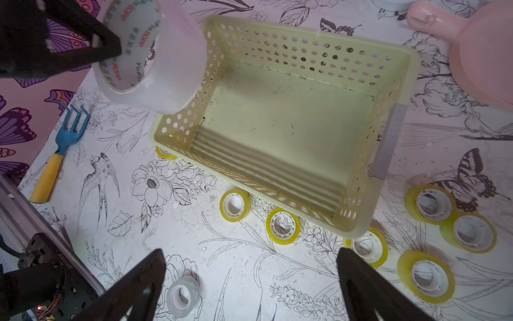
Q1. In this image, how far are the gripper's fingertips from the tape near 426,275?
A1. 26.9 centimeters

